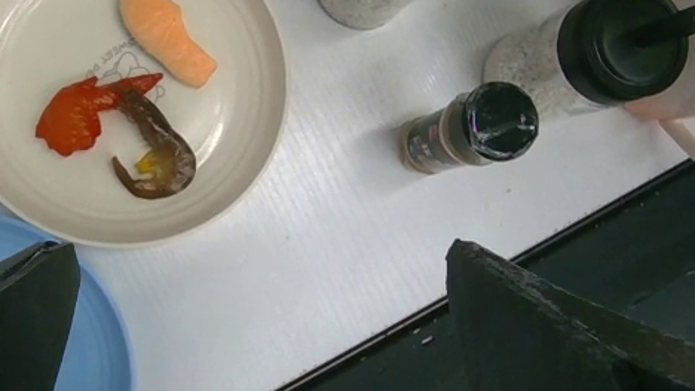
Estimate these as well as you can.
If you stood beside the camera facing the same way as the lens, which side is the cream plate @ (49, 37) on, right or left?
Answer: left
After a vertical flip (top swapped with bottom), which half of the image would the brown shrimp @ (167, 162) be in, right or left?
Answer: left
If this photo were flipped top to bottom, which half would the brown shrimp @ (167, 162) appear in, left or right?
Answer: left
